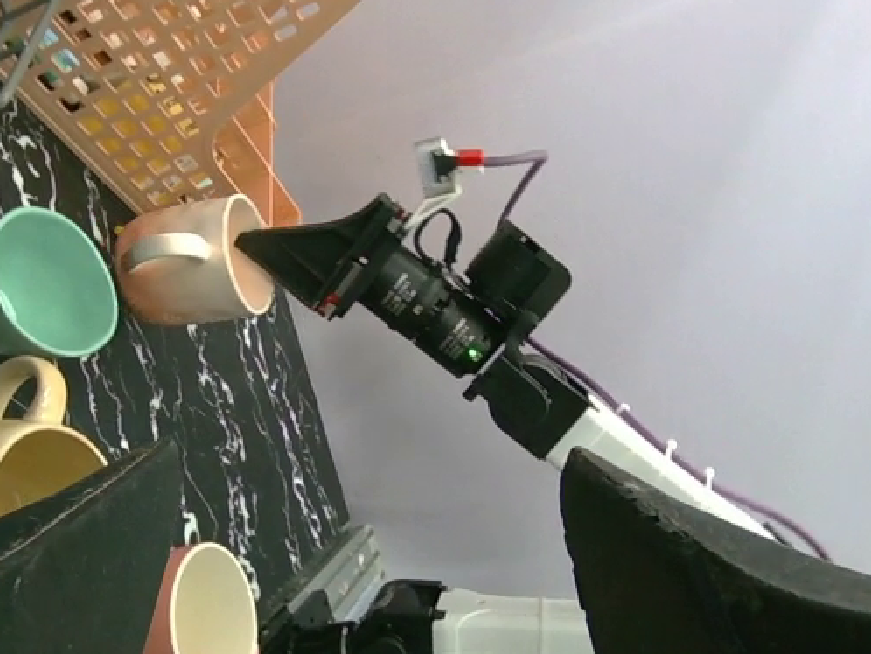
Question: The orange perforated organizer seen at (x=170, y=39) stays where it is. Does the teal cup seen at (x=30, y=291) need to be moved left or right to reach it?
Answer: right

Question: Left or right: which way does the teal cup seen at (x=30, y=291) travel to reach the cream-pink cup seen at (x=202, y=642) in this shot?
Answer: right

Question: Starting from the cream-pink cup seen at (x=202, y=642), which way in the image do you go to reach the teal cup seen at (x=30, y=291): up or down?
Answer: up

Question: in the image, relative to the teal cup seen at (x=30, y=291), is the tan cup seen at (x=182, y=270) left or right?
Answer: right

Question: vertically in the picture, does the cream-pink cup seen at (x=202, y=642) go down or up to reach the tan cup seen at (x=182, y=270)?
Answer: up

